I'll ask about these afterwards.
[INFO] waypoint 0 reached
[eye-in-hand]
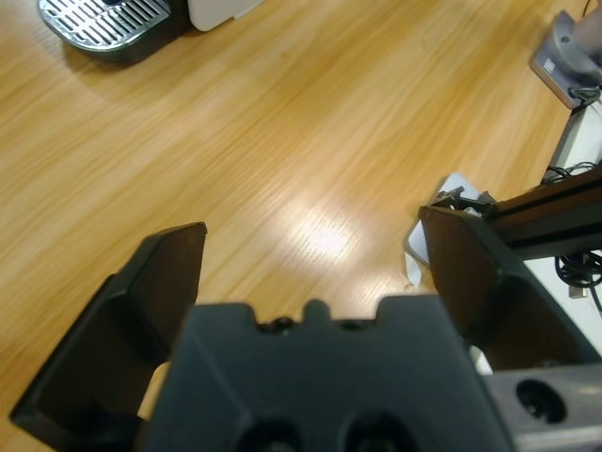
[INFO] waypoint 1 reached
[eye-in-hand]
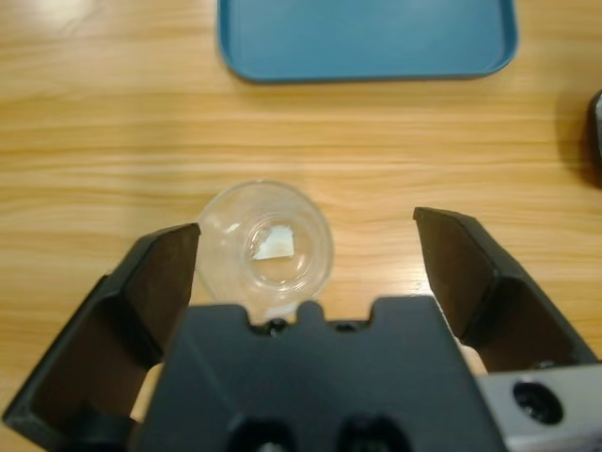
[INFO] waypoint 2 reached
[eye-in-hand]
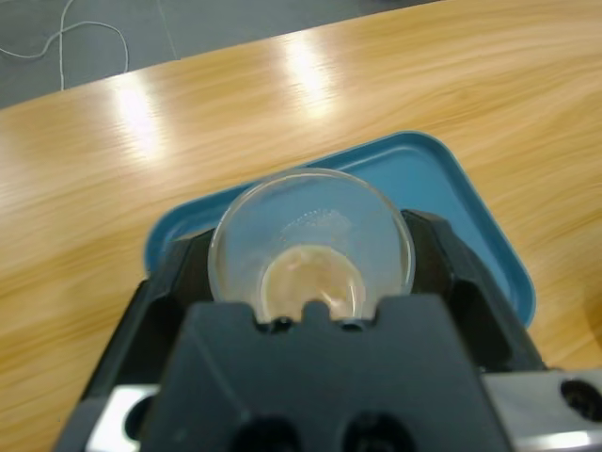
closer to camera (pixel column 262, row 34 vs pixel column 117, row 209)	Pixel column 117, row 209
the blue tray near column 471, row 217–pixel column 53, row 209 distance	31.6 cm
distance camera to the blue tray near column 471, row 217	21.6 cm
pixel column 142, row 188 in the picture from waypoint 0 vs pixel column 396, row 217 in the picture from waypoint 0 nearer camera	Pixel column 142, row 188 in the picture from waypoint 0
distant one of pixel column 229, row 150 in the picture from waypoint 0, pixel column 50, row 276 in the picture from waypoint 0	Pixel column 229, row 150 in the picture from waypoint 0
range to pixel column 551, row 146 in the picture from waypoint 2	24.3 cm
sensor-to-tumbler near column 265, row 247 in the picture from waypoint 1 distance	22.3 cm
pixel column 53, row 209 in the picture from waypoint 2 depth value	20.5 cm
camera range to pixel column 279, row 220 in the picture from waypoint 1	22.4 cm
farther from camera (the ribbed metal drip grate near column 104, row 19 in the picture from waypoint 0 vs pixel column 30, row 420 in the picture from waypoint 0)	The ribbed metal drip grate near column 104, row 19 in the picture from waypoint 0
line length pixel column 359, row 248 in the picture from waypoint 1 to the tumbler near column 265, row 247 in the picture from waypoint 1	7.5 cm
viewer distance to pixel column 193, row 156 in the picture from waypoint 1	22.8 cm
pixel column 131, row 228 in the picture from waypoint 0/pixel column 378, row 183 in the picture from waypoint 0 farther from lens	Pixel column 378, row 183 in the picture from waypoint 0
